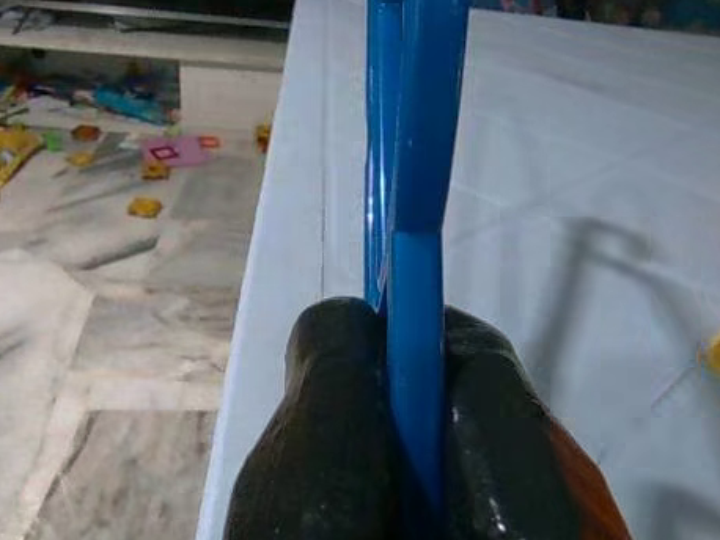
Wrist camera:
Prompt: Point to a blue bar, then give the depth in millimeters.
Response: x=415, y=153, 75mm

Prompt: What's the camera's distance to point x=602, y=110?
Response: Its depth is about 439mm.

